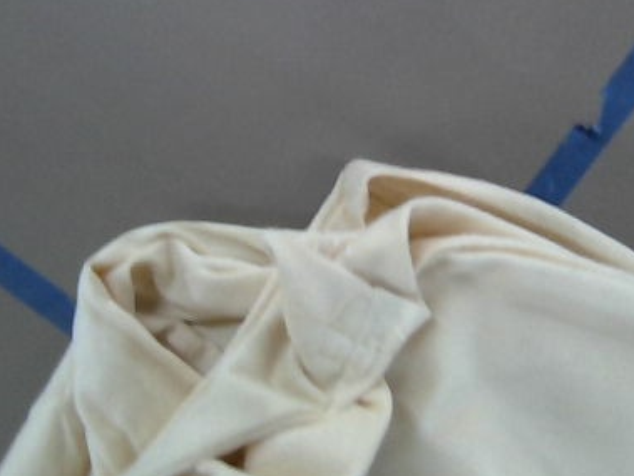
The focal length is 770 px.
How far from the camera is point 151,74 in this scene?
8.49 inches

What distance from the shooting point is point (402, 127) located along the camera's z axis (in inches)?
8.10

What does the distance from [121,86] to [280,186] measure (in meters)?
0.054

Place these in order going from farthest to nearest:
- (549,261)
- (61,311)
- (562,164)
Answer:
(61,311) > (562,164) > (549,261)

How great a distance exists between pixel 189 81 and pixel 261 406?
3.65 inches

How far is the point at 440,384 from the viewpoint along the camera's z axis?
0.188 metres

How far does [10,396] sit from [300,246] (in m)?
0.110

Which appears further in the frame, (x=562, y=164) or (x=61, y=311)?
(x=61, y=311)

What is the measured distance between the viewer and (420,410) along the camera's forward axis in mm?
189

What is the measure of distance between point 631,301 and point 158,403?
4.58 inches

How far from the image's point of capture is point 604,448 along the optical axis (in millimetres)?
191

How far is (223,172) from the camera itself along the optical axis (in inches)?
8.44

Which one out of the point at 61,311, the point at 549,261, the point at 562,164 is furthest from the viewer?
the point at 61,311

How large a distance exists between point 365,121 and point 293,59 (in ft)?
0.086

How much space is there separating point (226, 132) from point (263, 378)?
0.230 ft

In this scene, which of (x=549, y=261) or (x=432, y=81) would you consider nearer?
(x=549, y=261)

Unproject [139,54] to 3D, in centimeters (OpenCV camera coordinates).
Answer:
(-5.0, -5.2, 21.6)

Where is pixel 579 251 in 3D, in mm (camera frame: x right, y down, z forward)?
(64, 3, 189)

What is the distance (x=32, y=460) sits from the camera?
202 millimetres

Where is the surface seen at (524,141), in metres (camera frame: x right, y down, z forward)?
(0.055, -0.026, 0.203)

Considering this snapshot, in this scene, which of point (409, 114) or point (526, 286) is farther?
point (409, 114)

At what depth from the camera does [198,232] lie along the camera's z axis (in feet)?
0.678

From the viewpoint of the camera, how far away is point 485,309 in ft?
0.609
